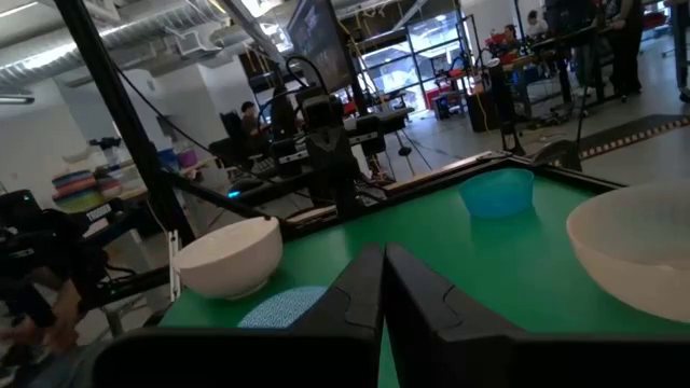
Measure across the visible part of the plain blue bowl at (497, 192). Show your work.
Actual size ≈ 10.4 cm
Edge pixels: (464, 201), (532, 186)
Size in the image = √((532 − 464)² + (201 − 186)²) = 70 px
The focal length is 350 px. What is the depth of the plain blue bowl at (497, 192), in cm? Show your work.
Distance = focal length × actual size / size in the image = 350 × 10.4 / 70 = 52.0 cm
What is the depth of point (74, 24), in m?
0.636
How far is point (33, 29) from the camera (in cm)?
332.2
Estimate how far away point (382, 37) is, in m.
4.710
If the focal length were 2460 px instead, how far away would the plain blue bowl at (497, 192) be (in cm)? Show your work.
Distance = focal length × actual size / size in the image = 2460 × 10.4 / 70 = 365.5 cm
